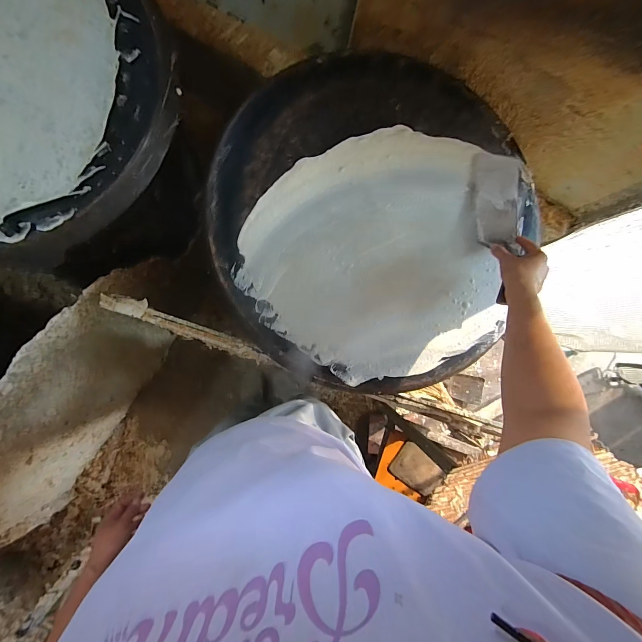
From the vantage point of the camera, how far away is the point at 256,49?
786 mm

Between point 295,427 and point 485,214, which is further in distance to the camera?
point 485,214

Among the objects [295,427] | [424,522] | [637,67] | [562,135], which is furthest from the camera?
[562,135]

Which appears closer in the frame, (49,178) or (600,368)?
(49,178)

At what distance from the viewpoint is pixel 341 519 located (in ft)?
0.699

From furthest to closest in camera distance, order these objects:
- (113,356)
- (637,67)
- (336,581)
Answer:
(113,356), (637,67), (336,581)

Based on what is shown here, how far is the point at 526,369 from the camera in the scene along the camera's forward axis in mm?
370

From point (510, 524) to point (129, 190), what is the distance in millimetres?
665

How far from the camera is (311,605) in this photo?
17.4cm

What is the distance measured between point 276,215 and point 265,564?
48.3cm

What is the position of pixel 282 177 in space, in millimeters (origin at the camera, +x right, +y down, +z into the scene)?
(-68, -253, 544)

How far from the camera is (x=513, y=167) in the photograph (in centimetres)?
58.6

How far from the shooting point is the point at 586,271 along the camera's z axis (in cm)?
99.7

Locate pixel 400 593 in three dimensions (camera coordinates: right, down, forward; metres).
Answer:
(0.043, 0.146, 0.166)

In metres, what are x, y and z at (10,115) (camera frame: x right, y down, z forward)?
(-0.483, -0.320, 0.481)

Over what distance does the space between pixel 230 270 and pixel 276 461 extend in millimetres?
336

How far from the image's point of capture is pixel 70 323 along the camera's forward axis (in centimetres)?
62.0

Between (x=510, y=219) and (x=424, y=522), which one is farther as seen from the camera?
(x=510, y=219)

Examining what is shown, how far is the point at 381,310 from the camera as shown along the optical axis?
556 mm

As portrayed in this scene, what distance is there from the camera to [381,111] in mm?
577

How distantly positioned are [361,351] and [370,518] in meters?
0.354

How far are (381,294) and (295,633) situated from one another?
0.463 meters

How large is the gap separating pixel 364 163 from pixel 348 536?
0.558 m
